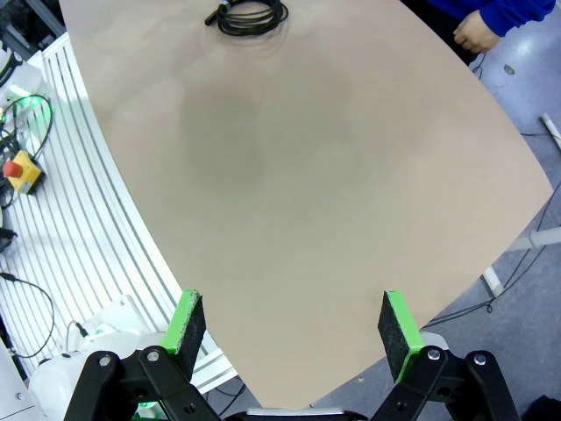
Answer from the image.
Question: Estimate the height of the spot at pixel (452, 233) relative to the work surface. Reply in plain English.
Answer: Relative to the work surface, the height of the spot at pixel (452, 233) is 0.0 centimeters.

